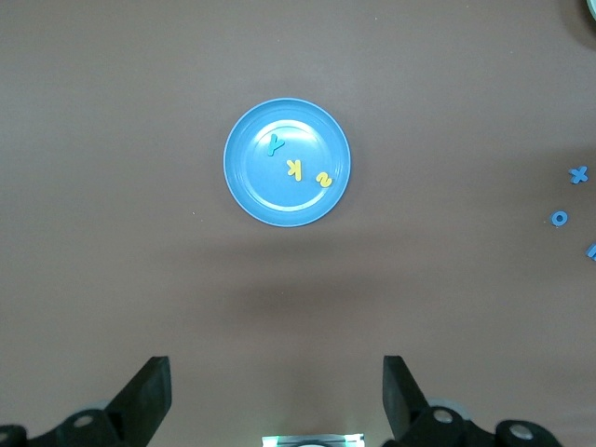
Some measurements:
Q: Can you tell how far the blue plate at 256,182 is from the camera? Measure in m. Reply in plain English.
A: The z-distance from the camera to the blue plate at 256,182 is 0.581 m.
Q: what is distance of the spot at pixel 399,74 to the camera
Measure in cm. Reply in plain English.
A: The estimated depth of the spot at pixel 399,74 from the camera is 55.6 cm.
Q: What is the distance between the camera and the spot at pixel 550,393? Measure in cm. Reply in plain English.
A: The camera sees the spot at pixel 550,393 at a depth of 65.3 cm.
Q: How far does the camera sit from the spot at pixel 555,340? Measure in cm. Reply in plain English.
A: Relative to the camera, the spot at pixel 555,340 sits at a depth of 63.5 cm.
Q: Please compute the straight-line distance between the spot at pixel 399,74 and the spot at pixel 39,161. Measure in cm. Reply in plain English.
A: The direct distance between the spot at pixel 399,74 and the spot at pixel 39,161 works out to 59.6 cm.
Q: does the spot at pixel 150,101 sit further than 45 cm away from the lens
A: yes
